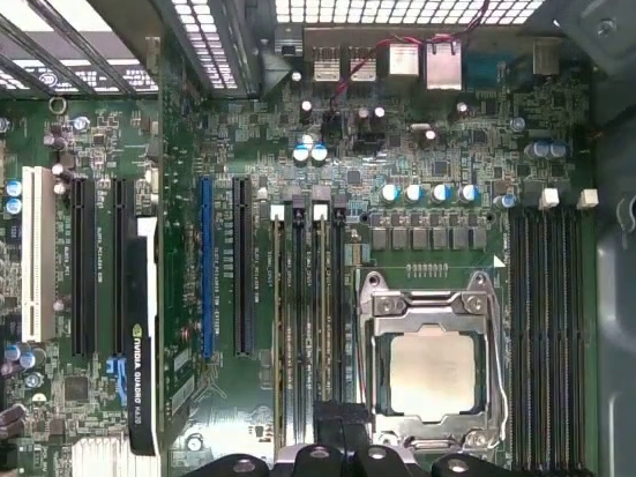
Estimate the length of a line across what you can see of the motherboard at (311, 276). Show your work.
Actual span ≈ 30.7 cm
Endpoints: (3, 282), (593, 271)
Span in the image = √((593 − 3)² + (282 − 271)²) = 590 px
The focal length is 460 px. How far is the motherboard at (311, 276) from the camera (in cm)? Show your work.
Distance from the camera = focal length × actual span ÷ span in the image = 460 × 30.7 ÷ 590 = 23.9 cm
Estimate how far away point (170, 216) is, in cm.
17.4
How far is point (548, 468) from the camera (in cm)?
23.3
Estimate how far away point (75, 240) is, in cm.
22.8
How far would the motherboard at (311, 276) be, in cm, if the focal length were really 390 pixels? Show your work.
Distance from the camera = focal length × actual span ÷ span in the image = 390 × 30.7 ÷ 590 = 20.3 cm
